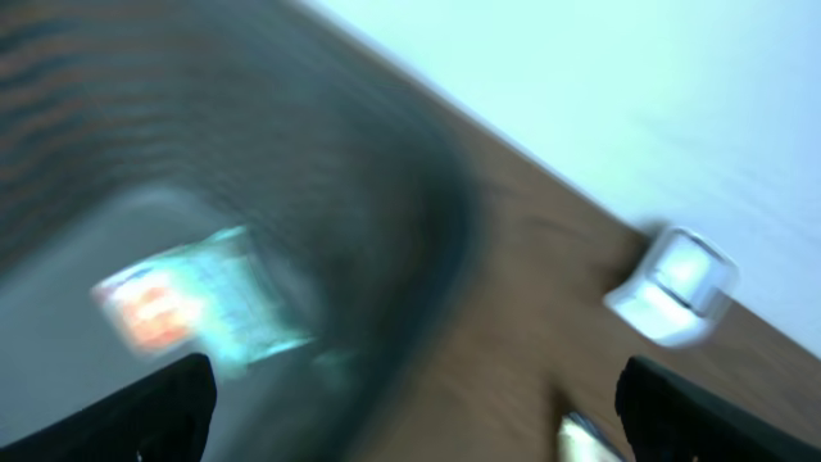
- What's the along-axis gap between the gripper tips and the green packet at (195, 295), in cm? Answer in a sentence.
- Looking down the gripper's axis, the fingertips are behind the green packet at (195, 295) by 23.9 centimeters.
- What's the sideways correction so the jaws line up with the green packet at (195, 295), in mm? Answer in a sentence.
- The side offset from the fingertips to the green packet at (195, 295) works out to 197 millimeters left.
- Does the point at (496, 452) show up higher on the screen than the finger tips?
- No.
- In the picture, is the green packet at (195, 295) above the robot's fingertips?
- Yes.
